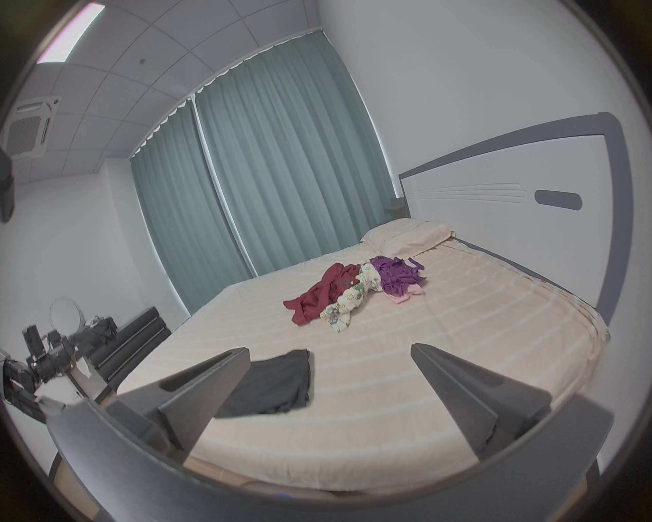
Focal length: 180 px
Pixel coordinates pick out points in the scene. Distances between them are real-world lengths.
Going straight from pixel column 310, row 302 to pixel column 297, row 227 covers 127 centimetres.
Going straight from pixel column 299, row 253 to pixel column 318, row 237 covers 28 centimetres.
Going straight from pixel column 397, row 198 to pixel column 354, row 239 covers 61 centimetres.
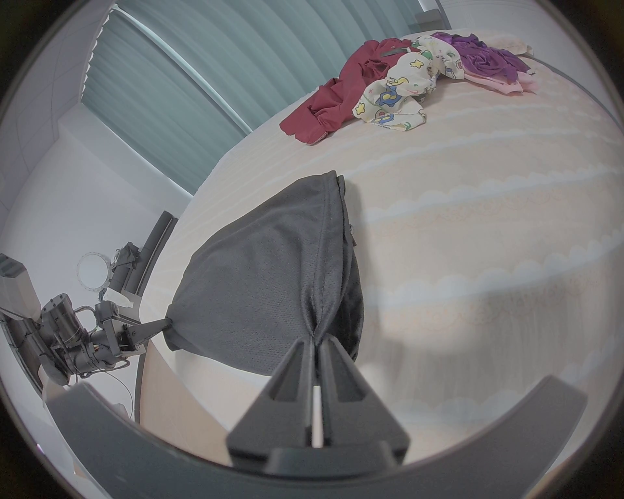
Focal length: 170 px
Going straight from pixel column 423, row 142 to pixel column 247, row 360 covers 30 centimetres.
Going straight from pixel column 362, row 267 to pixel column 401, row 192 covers 8 centimetres.
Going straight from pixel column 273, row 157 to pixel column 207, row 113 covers 164 centimetres.
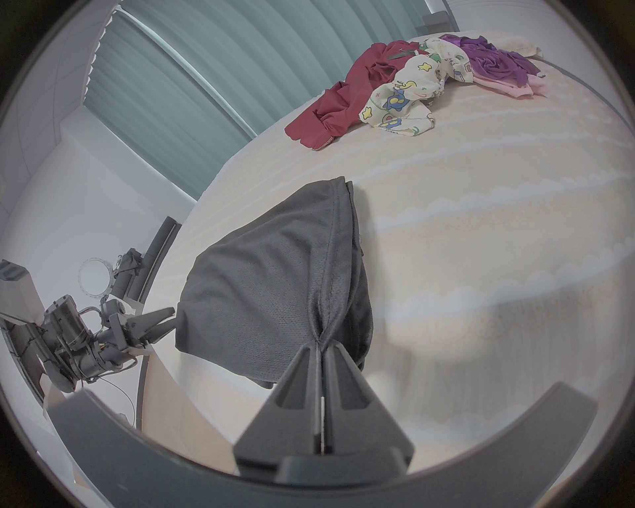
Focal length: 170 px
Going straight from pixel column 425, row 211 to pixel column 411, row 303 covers 8 centimetres.
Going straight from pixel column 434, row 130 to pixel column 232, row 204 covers 48 centimetres.
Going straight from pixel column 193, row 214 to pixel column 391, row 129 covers 109 centimetres.
